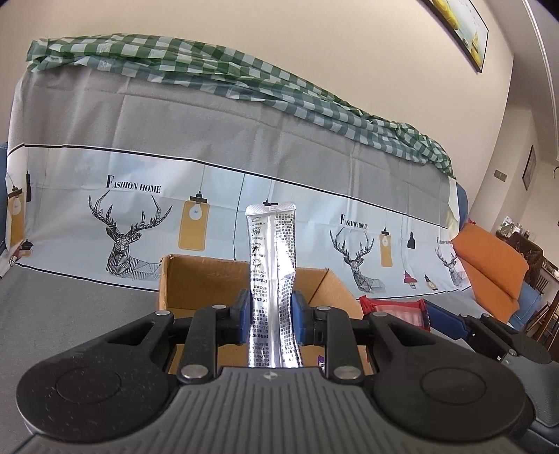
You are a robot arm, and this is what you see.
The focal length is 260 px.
Prompt: what's the gap in depth from point <398, 359> to point <217, 153>
Response: 503 millimeters more distance.

Prompt: what's the gap in depth from point <430, 387> to point <469, 80>
Response: 941 millimeters more distance.

Prompt: From where this photo was taken, how far away is point <267, 254>?
Response: Approximately 147 millimeters.

Prompt: Could you estimate how far point <218, 32> is from the camera?
Response: Close to 568 millimeters.

Prompt: What is the depth value of point <182, 229>?
Response: The depth is 556 millimeters.

Prompt: distance point <218, 32> and point <217, 153>
Response: That's roughly 396 millimeters.

Prompt: Give me the direct distance from point <398, 359> to point <430, 387>.
Response: Just about 15 millimeters.

